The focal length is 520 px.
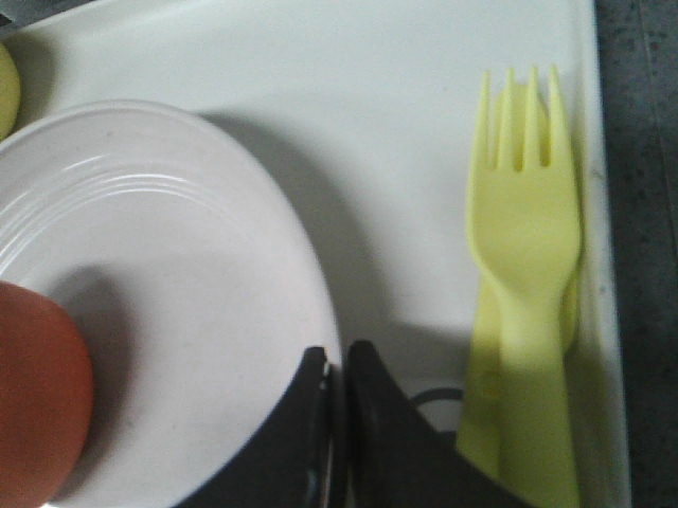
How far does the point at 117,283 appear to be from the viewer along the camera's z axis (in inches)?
6.84

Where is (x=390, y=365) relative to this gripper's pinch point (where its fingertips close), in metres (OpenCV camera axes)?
(0.011, 0.000, 0.018)

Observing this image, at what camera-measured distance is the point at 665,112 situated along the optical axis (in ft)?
0.419

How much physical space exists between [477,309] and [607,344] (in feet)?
0.097

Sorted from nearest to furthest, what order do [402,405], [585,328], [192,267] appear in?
[402,405]
[585,328]
[192,267]

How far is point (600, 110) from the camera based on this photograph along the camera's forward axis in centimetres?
12.1

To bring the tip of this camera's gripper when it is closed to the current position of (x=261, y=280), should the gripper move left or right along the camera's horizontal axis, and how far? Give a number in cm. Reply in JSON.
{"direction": "left", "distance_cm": 2.5}

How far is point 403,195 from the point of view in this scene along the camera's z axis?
148mm

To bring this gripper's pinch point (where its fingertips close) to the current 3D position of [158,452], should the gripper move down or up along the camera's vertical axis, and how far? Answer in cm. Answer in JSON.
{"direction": "down", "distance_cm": 2.9}

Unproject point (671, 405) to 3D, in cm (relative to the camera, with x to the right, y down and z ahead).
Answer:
(7.0, 3.4, 10.9)

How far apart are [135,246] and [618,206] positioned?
143 mm

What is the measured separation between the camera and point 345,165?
15.9 centimetres

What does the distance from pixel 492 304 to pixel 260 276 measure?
6.6cm

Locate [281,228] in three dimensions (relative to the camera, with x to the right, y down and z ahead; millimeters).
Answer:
(-15, -4, 148)

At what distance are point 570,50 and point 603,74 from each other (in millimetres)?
14

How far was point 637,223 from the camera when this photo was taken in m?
0.123

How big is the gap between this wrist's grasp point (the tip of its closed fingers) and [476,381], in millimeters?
29

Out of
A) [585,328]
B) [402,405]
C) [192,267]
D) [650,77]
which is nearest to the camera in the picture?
[402,405]

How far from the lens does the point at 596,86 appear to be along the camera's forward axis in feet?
0.403

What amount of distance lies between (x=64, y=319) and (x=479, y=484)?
14.0 centimetres

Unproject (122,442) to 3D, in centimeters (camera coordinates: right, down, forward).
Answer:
(-6.3, 6.0, 15.6)

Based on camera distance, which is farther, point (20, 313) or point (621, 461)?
point (20, 313)

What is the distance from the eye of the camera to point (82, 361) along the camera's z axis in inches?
6.21

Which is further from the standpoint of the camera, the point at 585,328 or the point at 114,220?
the point at 114,220

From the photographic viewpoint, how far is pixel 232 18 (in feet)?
0.663

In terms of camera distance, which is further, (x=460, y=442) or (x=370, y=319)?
(x=370, y=319)

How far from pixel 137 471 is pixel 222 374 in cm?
3.8
